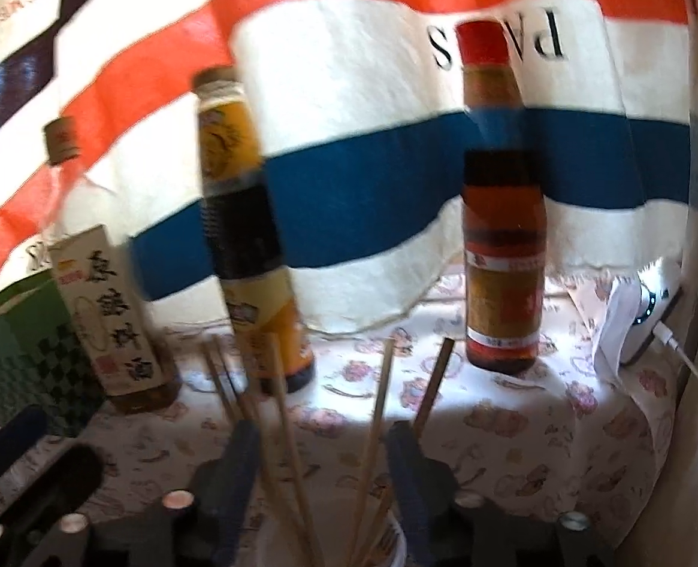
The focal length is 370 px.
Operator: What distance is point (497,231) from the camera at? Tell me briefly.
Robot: The camera's distance to point (497,231) comes out to 22.9 cm.
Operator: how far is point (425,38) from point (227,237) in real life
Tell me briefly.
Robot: Between point (227,237) and point (425,38), the distance is 19.2 cm.
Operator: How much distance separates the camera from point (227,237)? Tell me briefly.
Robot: Point (227,237) sits 23.0 cm from the camera.
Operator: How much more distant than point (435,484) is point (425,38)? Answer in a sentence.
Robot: The depth gap between point (435,484) and the farther point (425,38) is 12.4 cm.
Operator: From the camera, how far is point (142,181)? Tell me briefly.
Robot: Point (142,181) is at a depth of 24.6 cm.
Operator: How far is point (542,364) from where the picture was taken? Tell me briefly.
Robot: The range from the camera to point (542,364) is 25.5 cm.
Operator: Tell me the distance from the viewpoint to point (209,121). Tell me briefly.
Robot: The distance between the lens and point (209,121) is 20.7 cm.
